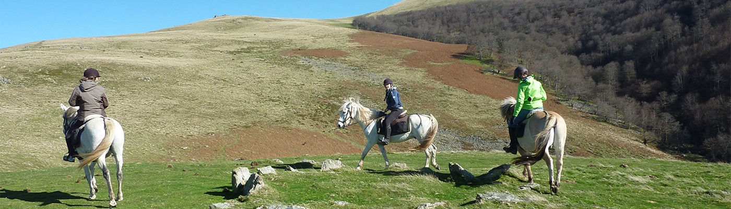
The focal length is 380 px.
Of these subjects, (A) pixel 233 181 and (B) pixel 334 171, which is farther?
(B) pixel 334 171

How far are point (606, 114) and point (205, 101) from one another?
57.9 meters

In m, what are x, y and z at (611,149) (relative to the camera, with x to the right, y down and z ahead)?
(27.77, 5.09, 42.50)

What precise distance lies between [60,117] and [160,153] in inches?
464

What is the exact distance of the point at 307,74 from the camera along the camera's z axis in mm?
60219

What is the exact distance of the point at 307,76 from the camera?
59188 millimetres

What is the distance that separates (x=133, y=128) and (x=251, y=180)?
84.2ft

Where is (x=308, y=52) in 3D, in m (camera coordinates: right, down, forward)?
(-11.73, -10.66, 77.31)

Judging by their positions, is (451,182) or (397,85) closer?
(451,182)

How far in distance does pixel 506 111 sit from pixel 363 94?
139 feet

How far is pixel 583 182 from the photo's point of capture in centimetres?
1180

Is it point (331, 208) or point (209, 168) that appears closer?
point (331, 208)

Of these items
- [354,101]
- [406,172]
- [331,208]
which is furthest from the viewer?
[354,101]

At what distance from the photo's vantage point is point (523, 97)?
34.0 ft

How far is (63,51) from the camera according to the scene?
58281 millimetres

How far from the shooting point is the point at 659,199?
9.45 metres

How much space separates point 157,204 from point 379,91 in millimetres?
47135

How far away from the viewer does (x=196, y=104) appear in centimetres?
3997

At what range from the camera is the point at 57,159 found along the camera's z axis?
2286cm

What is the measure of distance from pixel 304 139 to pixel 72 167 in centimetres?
1895

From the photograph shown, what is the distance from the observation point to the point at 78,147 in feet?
31.5

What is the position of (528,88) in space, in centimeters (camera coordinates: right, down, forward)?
(445, -44, 1031)

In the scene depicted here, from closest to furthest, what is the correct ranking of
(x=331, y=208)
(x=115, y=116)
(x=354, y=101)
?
1. (x=331, y=208)
2. (x=354, y=101)
3. (x=115, y=116)
